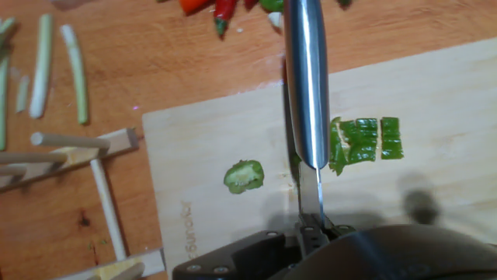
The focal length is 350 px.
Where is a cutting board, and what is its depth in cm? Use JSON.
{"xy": [432, 89], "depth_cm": 30.7}
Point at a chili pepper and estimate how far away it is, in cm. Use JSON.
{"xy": [392, 152], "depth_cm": 30.2}
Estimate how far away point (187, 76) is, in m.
0.340
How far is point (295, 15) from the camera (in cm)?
18.5
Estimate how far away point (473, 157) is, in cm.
29.7
